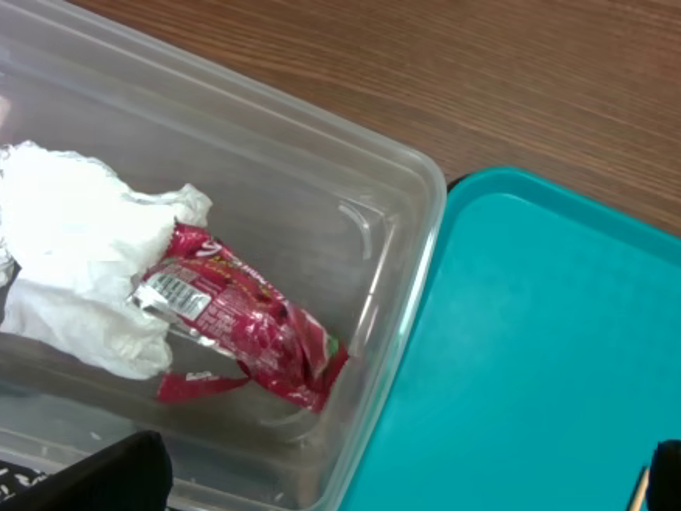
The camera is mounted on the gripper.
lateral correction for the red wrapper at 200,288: left
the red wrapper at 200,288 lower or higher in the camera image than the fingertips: higher
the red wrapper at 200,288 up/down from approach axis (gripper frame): down: 0.041 m
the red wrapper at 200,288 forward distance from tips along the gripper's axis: 0.152 m
